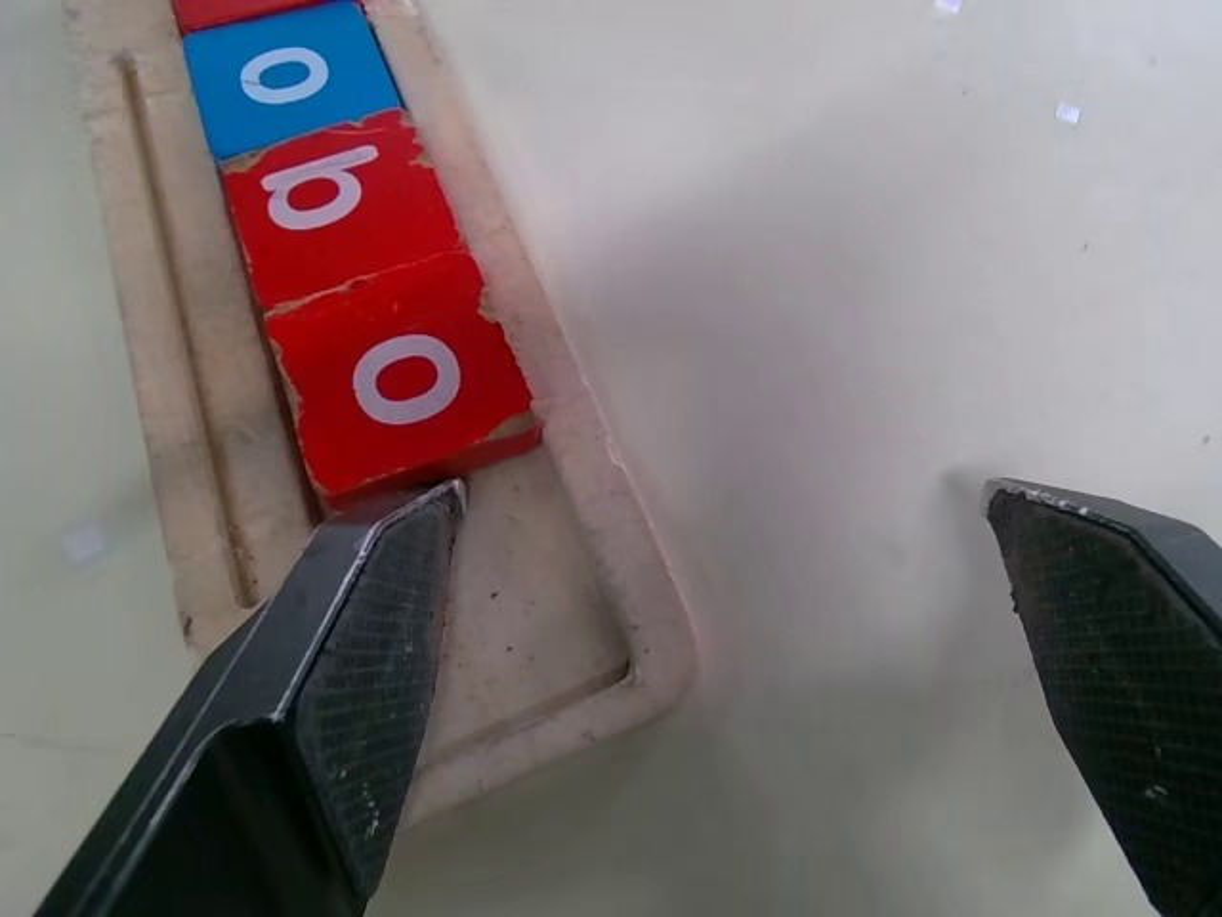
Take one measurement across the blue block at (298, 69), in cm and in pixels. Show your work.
True span ≈ 3.1 cm
Edges: (197, 99), (376, 46)
Span in pixels = √((376 − 197)² + (99 − 46)²) = 187 px
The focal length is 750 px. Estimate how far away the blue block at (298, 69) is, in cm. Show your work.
Depth = focal length × true span / span in pixels = 750 × 3.1 / 187 = 12.4 cm
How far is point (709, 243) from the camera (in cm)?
12.5
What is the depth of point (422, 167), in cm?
11.8
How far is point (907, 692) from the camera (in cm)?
10.0
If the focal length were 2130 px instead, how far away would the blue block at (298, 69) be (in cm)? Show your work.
Depth = focal length × true span / span in pixels = 2130 × 3.1 / 187 = 35.3 cm
